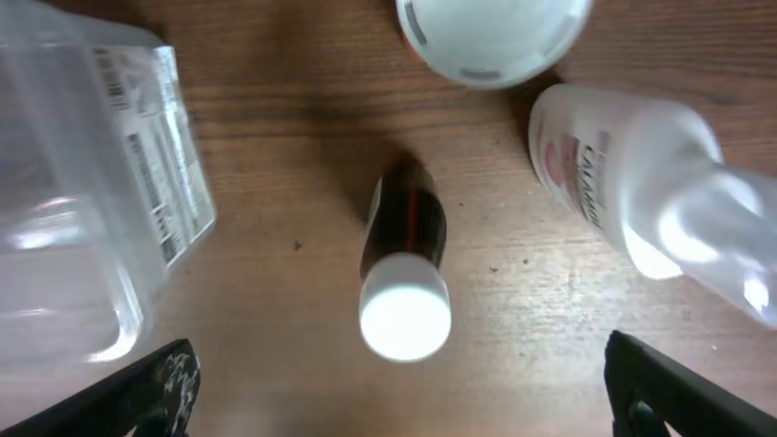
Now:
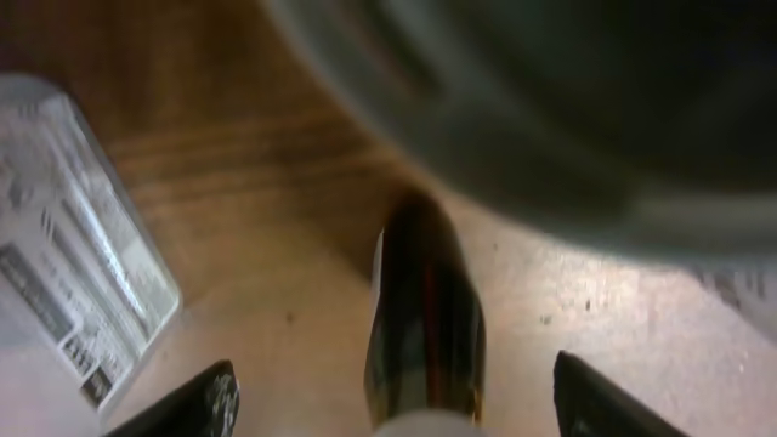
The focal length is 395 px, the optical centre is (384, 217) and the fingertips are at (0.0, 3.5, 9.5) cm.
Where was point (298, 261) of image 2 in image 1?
[311, 196]
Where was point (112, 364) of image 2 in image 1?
[176, 239]
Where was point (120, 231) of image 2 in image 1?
[189, 151]
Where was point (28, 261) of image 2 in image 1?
[144, 150]
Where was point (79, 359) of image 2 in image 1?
[161, 226]
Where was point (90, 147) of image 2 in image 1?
[179, 85]
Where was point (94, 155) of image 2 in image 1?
[180, 92]
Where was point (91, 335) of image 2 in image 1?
[169, 214]
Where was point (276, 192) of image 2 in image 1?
[304, 141]
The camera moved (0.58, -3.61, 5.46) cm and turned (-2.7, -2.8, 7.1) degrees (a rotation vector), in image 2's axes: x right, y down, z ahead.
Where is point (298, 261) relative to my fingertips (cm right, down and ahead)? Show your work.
In image 1: (311, 196)
Lens distortion: small
With the camera's turn undone = (311, 196) rotated by (2.7, 2.8, -7.1) degrees = (327, 186)
Shift in y = 186 − 261 = -75 px
Pixels from centre = 186 − 217 = -31 px
Depth = (focal length × move down − pixels from centre × move ahead) ÷ shift = (395 × (-3.61) − (-31) × 5.46) ÷ (-75) = (-1425.95 − (-169.26)) ÷ (-75) = -1256.69 ÷ (-75) = 16.8 cm
Right of the camera = (x − centre x) × depth ÷ focal length = (298 − 384) × 16.8 ÷ 395 = -3.7 cm
Down from the camera = (y − centre y) × depth ÷ focal length = (261 − 217) × 16.8 ÷ 395 = 1.9 cm
Offset = (right, down, depth) − fingertips = (-3.7, 1.9, 16.8) − (0.0, 3.5, 9.5) = (-3.7, -1.6, 7.3) cm
Is that point where the fingertips would close? no
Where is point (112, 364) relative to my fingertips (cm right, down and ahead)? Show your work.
In image 1: (176, 239)
Lens distortion: small
With the camera's turn undone = (176, 239) rotated by (2.7, 2.8, -7.1) degrees = (204, 244)
Shift in y = 244 − 364 = -120 px
Pixels from centre = 244 − 217 = 27 px
Depth = (focal length × move down − pixels from centre × move ahead) ÷ shift = (395 × (-3.61) − 27 × 5.46) ÷ (-120) = (-1425.95 − 147.42) ÷ (-120) = -1573.37 ÷ (-120) = 13.1 cm
Right of the camera = (x − centre x) × depth ÷ focal length = (112 − 384) × 13.1 ÷ 395 = -9.0 cm
Down from the camera = (y − centre y) × depth ÷ focal length = (364 − 217) × 13.1 ÷ 395 = 4.9 cm
Offset = (right, down, depth) − fingertips = (-9.0, 4.9, 13.1) − (0.0, 3.5, 9.5) = (-9.0, 1.4, 3.6) cm
Is that point where the fingertips would close? no
